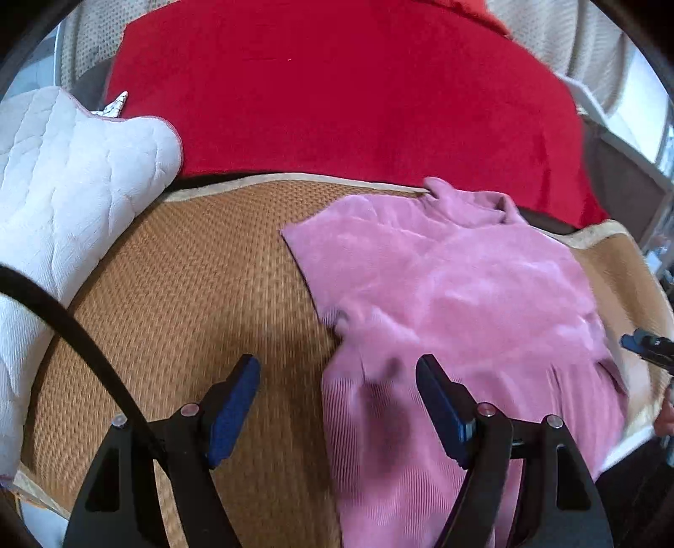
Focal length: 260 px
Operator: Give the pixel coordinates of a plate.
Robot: no plate in view
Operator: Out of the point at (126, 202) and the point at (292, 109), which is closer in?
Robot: point at (126, 202)
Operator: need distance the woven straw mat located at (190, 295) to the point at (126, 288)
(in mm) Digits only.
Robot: 83
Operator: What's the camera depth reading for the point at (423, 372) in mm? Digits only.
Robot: 103
